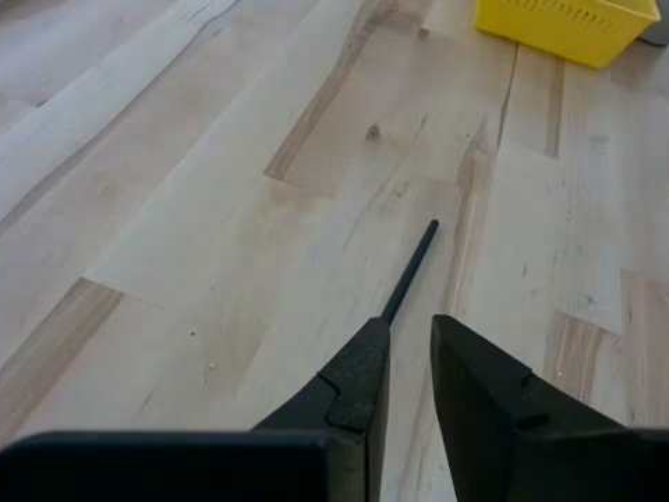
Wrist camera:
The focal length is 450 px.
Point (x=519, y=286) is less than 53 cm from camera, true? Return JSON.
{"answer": true}
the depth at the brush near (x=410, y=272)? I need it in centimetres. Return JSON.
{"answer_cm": 23.2}
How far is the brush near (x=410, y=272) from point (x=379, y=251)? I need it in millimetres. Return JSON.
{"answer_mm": 20}
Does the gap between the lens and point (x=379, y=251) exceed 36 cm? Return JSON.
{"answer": false}
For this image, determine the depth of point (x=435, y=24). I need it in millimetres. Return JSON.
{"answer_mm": 384}
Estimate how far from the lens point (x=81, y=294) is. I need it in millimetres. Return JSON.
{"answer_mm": 203}
